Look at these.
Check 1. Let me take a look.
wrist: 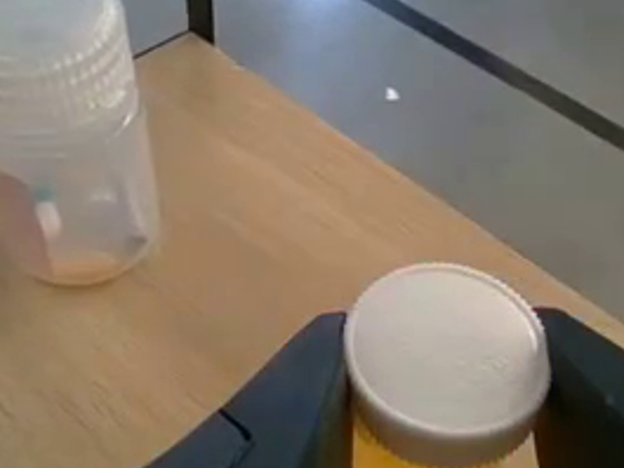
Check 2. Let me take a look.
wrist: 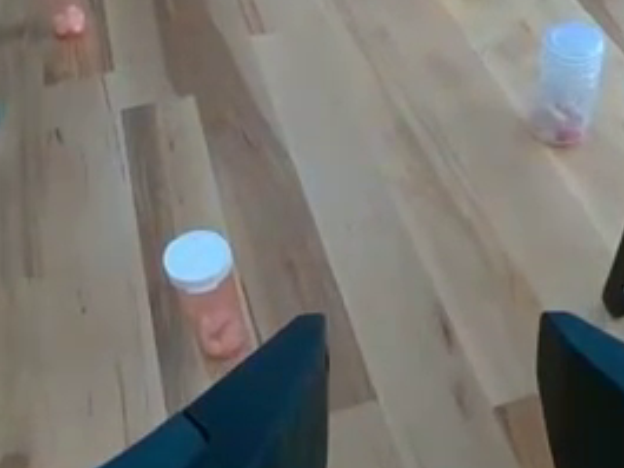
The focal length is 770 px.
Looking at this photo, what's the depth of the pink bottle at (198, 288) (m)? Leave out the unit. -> 0.30
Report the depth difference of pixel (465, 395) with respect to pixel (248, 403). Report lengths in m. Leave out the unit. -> 0.24
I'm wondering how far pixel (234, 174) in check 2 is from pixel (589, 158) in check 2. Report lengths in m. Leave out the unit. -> 0.19
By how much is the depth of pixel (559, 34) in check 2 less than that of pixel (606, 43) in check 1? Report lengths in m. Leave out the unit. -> 1.57
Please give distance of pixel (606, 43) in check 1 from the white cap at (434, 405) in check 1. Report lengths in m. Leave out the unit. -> 2.09
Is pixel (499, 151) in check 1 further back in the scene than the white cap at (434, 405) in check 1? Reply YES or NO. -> YES
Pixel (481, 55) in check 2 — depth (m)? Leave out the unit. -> 0.47
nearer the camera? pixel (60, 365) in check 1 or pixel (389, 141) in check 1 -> pixel (60, 365) in check 1
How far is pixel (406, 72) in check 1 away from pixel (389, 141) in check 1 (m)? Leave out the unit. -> 0.26
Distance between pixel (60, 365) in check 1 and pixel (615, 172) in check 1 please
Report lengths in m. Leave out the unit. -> 1.66
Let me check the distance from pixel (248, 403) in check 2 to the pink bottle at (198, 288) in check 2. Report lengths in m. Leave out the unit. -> 0.23
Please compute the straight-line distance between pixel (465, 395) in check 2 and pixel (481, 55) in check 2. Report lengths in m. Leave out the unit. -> 0.24
